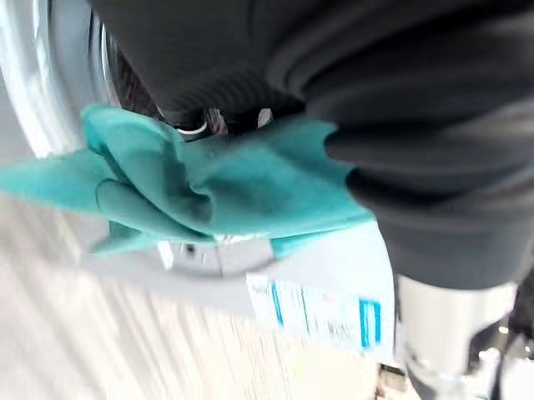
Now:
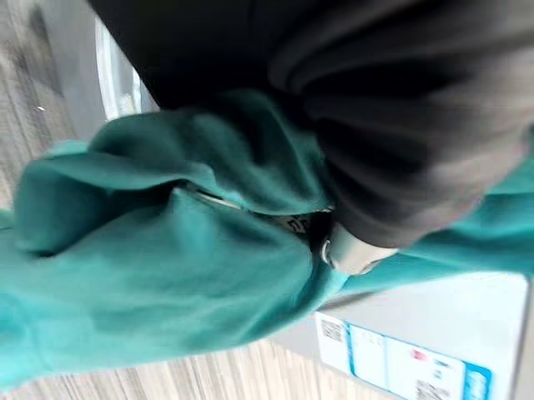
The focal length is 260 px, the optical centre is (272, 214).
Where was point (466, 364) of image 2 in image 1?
[362, 300]
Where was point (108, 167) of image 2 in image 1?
moved
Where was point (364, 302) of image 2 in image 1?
[282, 259]
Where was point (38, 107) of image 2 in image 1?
out of view
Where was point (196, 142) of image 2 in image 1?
moved
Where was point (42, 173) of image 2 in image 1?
moved
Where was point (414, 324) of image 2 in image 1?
[321, 272]
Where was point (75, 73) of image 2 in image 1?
out of view
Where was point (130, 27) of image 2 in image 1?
on the gripper
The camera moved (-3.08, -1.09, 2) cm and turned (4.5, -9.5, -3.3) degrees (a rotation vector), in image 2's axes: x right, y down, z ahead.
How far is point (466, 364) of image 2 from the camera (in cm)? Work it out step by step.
Match in image 1: (362, 300)
Lens distortion: small
Corrected for the turn = (362, 300) rotated by (-4.5, 9.5, 3.3) degrees = (411, 338)
Disparity in x = 411 - 466 = -55 px
Pixels from centre = 411 - 272 = 139 px
Depth = (focal length * move right - pixels from centre * move ahead) / disparity = (260 * (-3.08) - 139 * 2) / (-55) = (-800.8 - 278) / (-55) = -1078.8 / (-55) = 19.6 cm
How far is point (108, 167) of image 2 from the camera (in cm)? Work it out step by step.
Match in image 1: it moved, so can't triangulate
Estimated depth ≈ 7.9 cm
